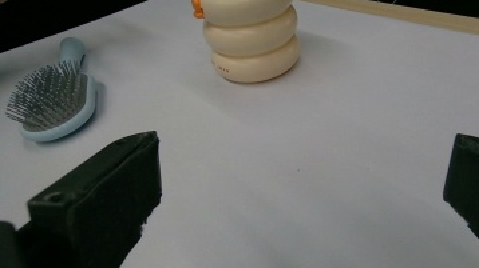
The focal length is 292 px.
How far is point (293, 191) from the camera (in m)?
0.208
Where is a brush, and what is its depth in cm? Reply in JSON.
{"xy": [52, 99], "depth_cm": 30.7}
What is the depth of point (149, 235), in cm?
19.7
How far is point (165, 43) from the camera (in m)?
0.436
